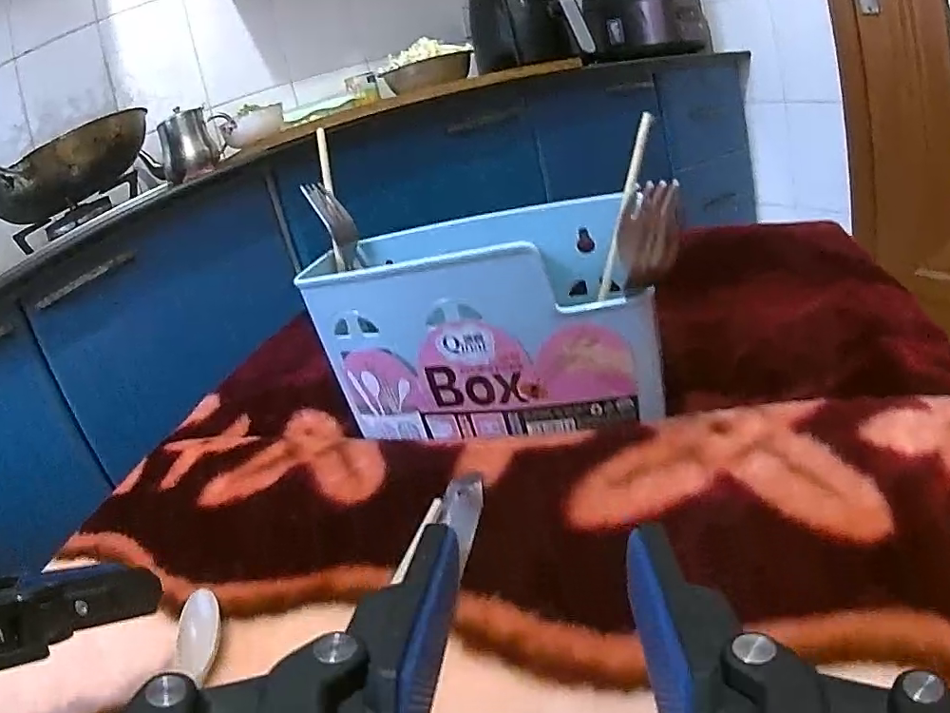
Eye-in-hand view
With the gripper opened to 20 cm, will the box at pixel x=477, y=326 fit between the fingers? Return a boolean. True
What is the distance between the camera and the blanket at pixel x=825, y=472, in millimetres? 230 mm
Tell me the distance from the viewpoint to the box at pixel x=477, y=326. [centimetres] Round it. 29 cm
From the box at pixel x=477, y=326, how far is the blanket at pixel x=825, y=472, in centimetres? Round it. 18 cm
